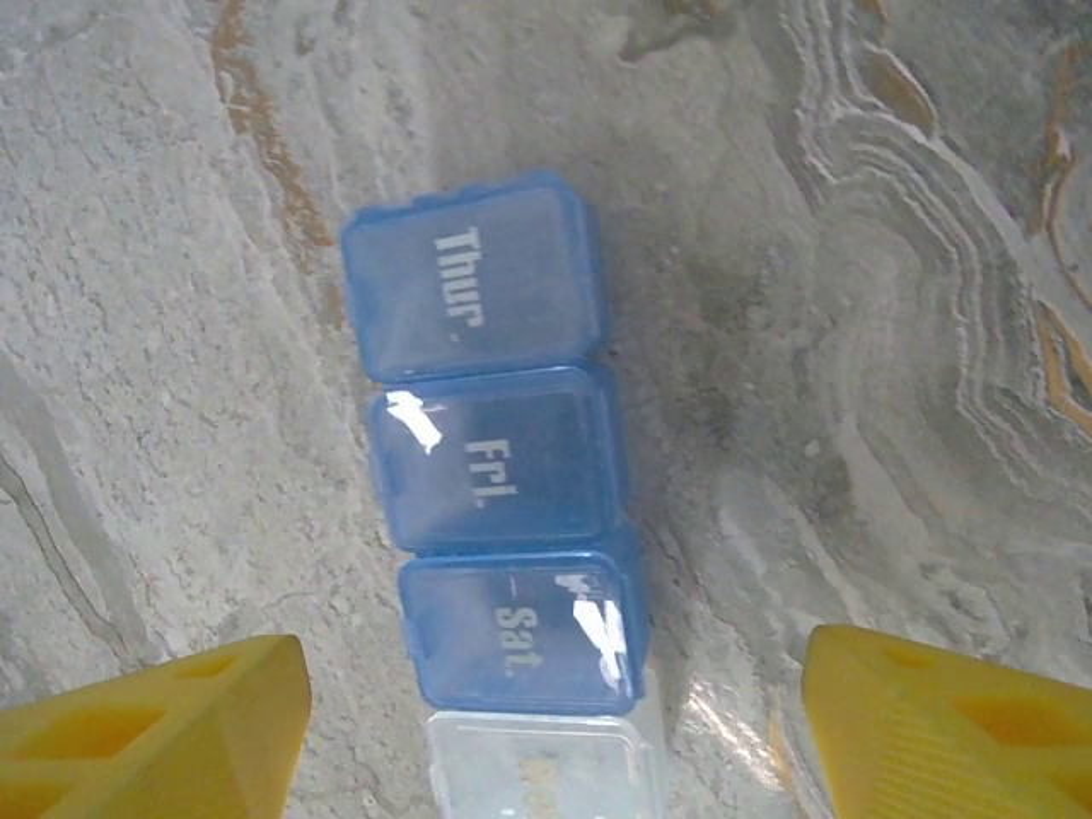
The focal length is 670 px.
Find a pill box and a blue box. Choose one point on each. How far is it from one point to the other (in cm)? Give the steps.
Pill box: pixel (502, 766), depth: about 12.0 cm
Blue box: pixel (475, 280), depth: about 10.3 cm
Offset in the image plane: about 8.5 cm
Depth offset = 12.0 - 10.3 = 1.7 cm
Distance = sqrt(offset in the image plane^2 + depth offset^2) = sqrt(8.5^2 + 1.7^2) = 8.7 cm
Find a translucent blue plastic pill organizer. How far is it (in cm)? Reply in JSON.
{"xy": [517, 632], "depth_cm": 11.0}
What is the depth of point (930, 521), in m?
0.110
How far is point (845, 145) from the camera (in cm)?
10.4
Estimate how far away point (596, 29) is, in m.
0.112
